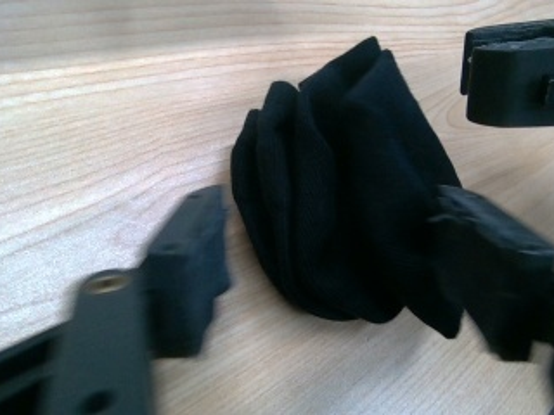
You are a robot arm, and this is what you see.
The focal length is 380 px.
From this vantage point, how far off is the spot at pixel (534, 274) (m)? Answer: around 0.063 meters
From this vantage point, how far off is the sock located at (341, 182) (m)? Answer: around 0.103 meters
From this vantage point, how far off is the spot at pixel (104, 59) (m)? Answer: around 0.132 meters
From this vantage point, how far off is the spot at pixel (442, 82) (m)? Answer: around 0.213 meters
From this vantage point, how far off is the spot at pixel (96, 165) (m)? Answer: around 0.115 meters
